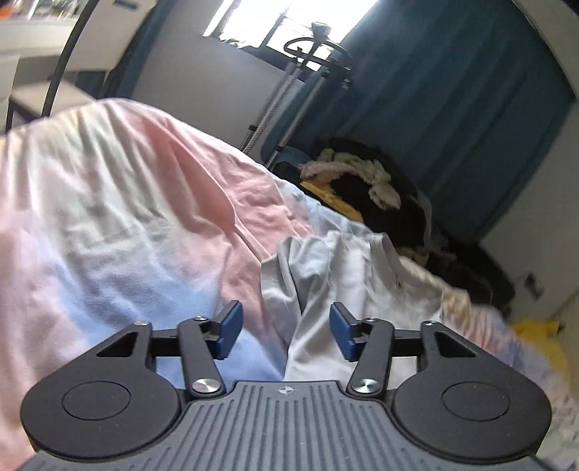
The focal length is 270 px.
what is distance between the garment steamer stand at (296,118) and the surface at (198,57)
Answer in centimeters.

78.1cm

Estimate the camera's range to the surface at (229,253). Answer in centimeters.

29.0cm

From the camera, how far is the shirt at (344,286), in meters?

0.324m

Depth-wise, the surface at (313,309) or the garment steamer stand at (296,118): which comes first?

the surface at (313,309)

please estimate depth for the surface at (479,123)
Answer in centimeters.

125.9cm

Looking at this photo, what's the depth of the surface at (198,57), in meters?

1.249m

